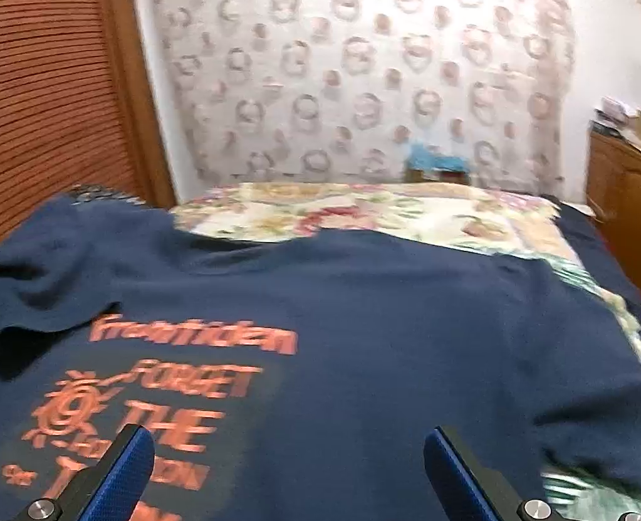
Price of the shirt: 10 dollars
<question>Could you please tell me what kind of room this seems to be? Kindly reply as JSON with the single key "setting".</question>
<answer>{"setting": "bedroom"}</answer>
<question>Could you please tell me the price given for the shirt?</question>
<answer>10 dollars</answer>
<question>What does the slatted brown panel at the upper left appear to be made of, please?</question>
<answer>Most likely wood</answer>
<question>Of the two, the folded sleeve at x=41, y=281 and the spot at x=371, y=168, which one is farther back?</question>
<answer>The spot at x=371, y=168 is further.</answer>
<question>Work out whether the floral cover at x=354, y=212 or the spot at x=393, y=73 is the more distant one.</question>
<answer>The spot at x=393, y=73 is deeper.</answer>
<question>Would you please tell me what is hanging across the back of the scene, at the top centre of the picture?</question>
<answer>It is a pale curtain printed with a pattern of rings and smaller shapes.</answer>
